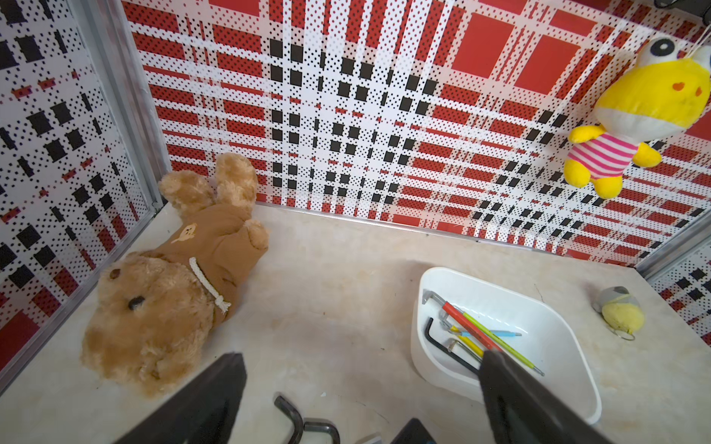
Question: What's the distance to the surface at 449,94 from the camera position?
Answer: Looks like 44.1 cm.

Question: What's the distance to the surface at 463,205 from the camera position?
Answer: Looks like 60.9 cm.

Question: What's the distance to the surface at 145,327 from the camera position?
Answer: Looks like 25.4 cm.

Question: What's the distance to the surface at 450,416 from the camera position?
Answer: Looks like 33.5 cm.

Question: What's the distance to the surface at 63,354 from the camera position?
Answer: Looks like 30.0 cm.

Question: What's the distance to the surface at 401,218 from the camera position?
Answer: Looks like 63.5 cm.

